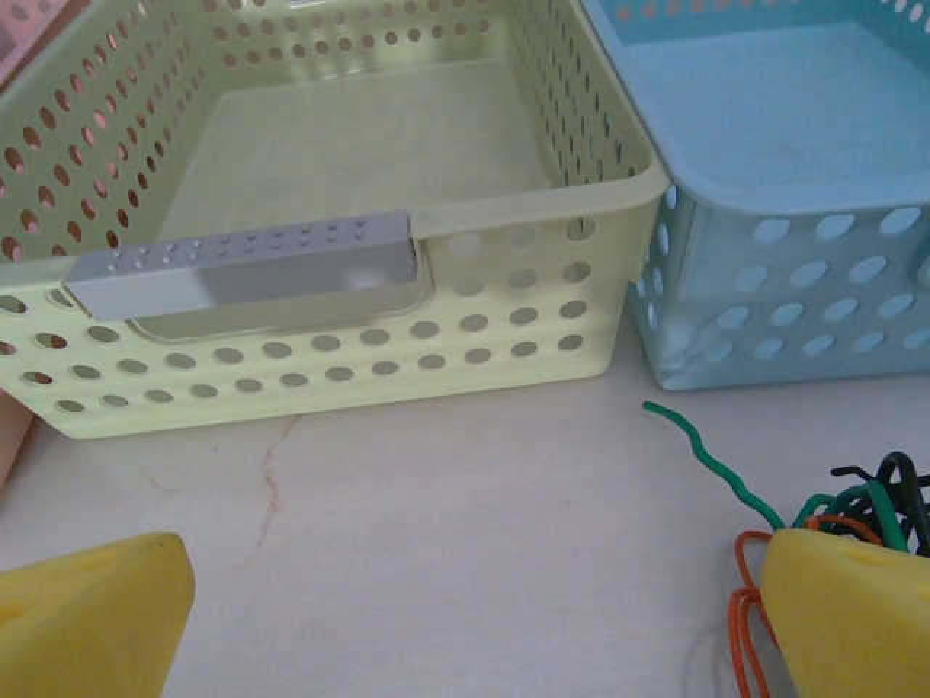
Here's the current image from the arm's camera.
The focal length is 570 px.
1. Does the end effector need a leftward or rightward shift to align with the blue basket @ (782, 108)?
Right.
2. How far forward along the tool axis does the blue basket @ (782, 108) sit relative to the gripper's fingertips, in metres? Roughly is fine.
0.25 meters.
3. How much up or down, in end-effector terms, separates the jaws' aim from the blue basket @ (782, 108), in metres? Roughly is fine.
Up: 0.06 meters.
